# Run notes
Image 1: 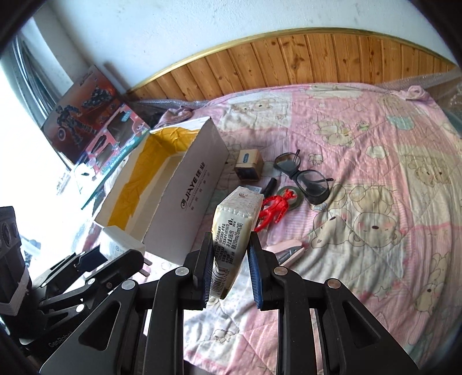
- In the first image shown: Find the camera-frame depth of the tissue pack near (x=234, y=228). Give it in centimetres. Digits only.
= 10.2
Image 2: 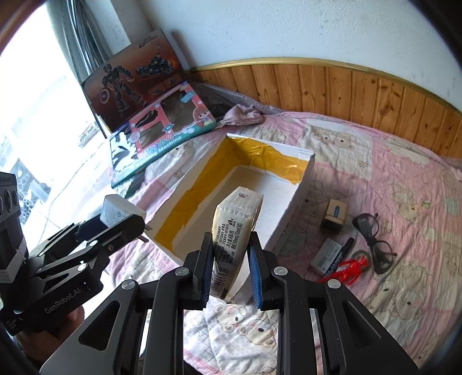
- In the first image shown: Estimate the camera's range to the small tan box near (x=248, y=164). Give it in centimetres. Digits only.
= 35.2
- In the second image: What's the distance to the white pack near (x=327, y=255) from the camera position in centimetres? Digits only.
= 28.9
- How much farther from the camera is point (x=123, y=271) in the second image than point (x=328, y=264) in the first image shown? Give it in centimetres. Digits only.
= 17.0
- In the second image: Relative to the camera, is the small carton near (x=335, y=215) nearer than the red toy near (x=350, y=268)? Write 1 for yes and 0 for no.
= 0
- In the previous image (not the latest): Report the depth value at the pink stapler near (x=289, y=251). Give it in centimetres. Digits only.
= 25.7
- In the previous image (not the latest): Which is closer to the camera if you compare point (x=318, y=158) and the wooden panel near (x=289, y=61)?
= point (x=318, y=158)
